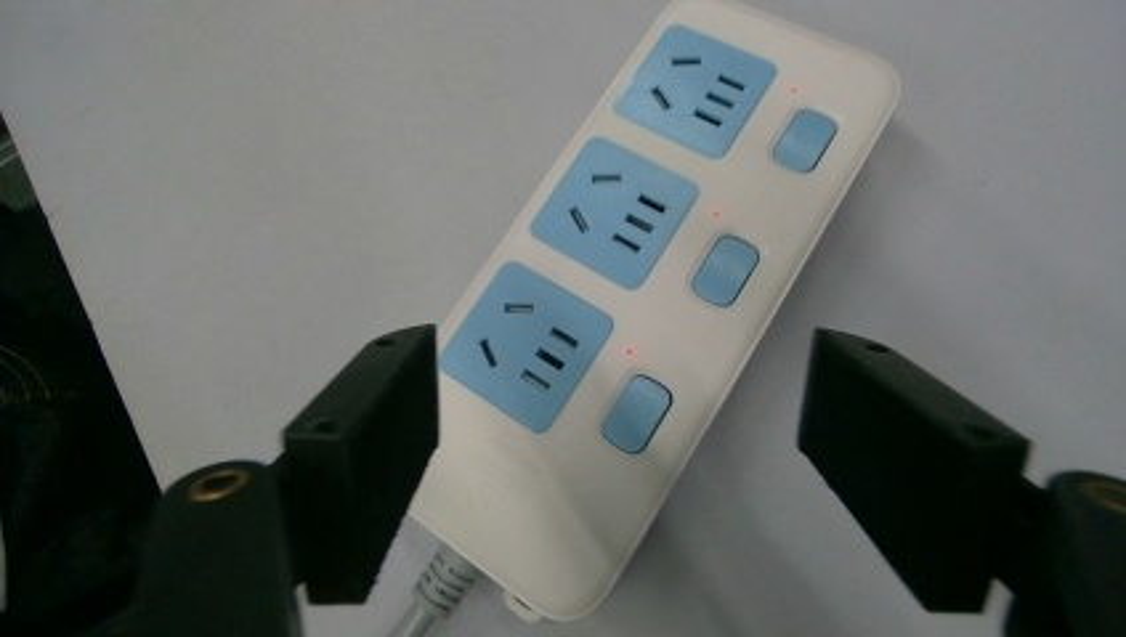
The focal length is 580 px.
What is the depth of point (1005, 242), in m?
0.164
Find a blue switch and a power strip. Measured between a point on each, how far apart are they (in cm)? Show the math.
Blue switch: pixel (643, 404), depth ≈ 13.7 cm
Power strip: pixel (598, 333), depth ≈ 14.3 cm
Gap across the image ≈ 2.0 cm
Depth gap = 14.3 - 13.7 = 0.6 cm
Total distance = √(gap across the image² + depth gap²) = √(2.0² + 0.6²) = 2.1 cm
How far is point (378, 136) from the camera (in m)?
0.206
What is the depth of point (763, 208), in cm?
14.6
